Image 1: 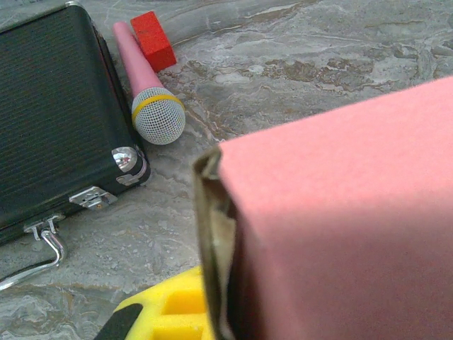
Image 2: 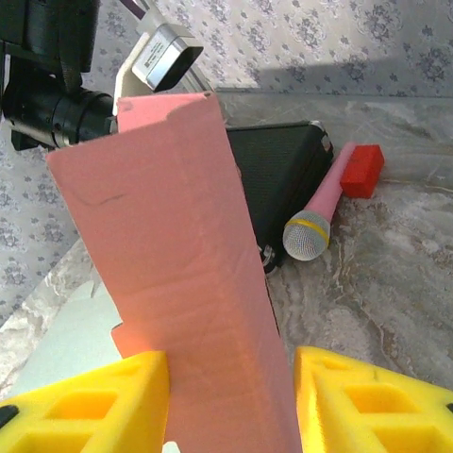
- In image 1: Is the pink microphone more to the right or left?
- Left
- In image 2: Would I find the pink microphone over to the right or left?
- Right
